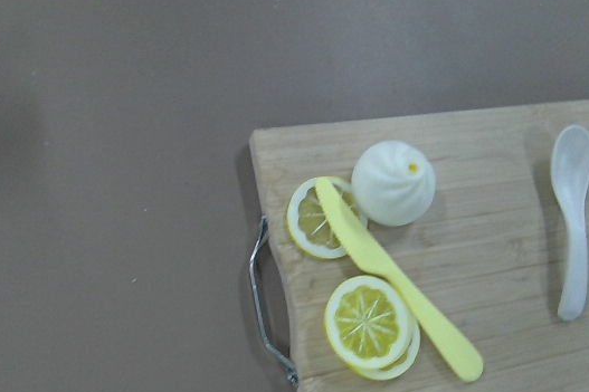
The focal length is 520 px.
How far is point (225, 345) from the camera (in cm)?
34.0
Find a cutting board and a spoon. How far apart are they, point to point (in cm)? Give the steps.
Cutting board: at (483, 252), depth ~ 38.6 cm
Spoon: at (575, 150), depth ~ 41.8 cm
Offset in the image plane ~ 12.0 cm
Depth offset = 41.8 - 38.6 = 3.2 cm
Straight-line distance = sqrt(offset in the image plane**2 + depth offset**2) = sqrt(12.0**2 + 3.2**2) = 12.4 cm
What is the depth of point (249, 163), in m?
0.374
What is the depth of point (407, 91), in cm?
42.3
